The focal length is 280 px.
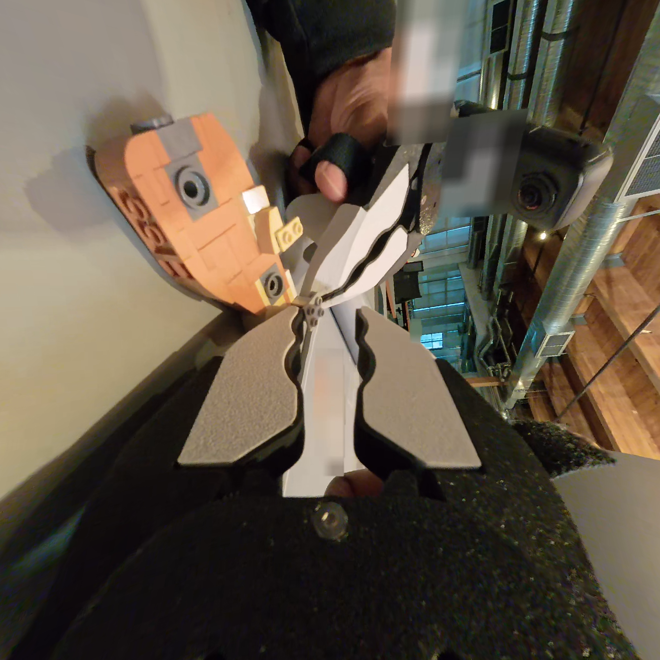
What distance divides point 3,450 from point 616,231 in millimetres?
3966

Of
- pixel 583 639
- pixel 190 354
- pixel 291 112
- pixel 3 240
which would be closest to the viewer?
pixel 583 639

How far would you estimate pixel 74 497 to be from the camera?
6.7 centimetres

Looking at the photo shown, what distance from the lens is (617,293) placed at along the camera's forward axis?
3.29 metres

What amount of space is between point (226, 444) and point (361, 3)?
0.26 metres

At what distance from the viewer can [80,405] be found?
0.07m

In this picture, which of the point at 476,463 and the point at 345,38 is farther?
the point at 345,38

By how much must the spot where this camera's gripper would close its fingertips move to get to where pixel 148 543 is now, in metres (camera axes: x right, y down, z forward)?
(-0.031, 0.046, -0.097)

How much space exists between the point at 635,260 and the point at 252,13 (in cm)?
481.2

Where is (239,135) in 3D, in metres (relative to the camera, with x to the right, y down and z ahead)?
(-0.052, -0.112, 0.159)

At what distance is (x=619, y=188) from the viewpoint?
220.5 cm

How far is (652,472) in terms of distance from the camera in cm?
47.9

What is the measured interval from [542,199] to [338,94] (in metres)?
0.15

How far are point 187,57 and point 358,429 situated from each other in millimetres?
174

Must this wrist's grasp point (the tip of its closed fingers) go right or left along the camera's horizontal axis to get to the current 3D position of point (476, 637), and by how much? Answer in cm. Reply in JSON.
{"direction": "right", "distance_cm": 2.0}

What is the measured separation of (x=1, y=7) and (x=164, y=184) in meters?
0.05

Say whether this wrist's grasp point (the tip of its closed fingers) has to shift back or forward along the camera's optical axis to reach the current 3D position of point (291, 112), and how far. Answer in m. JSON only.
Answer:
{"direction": "forward", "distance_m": 0.105}

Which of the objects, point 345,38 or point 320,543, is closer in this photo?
point 320,543

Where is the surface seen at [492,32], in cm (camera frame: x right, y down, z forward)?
(264.0, -484.1, 451.1)

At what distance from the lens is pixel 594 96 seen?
3.17m

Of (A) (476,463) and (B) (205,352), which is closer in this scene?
(A) (476,463)

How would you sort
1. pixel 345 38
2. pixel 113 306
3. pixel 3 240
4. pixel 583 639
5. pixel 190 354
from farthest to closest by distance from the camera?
1. pixel 345 38
2. pixel 190 354
3. pixel 113 306
4. pixel 3 240
5. pixel 583 639

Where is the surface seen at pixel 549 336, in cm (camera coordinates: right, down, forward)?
(303.2, 9.3, 383.2)

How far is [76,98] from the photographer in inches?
3.09

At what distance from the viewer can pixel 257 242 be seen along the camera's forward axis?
0.11m

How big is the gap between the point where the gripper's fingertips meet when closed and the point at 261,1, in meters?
0.22

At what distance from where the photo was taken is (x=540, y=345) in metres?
4.03
